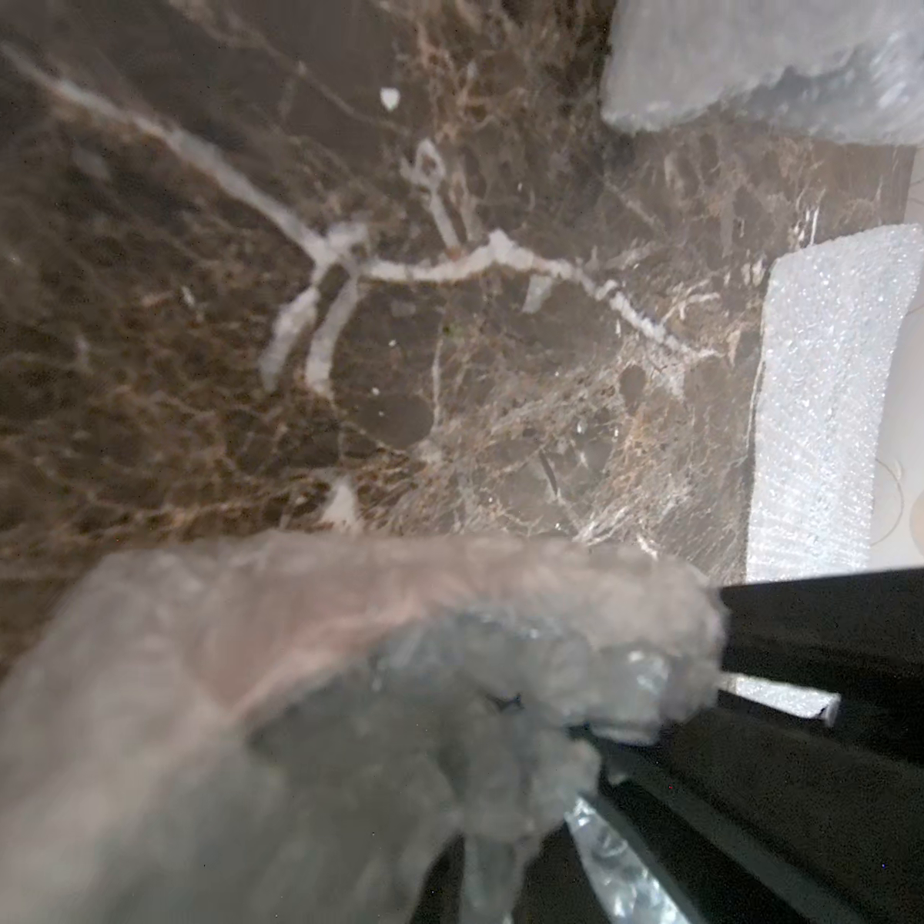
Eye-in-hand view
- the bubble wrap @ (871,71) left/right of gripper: right
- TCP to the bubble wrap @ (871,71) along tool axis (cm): 7.8
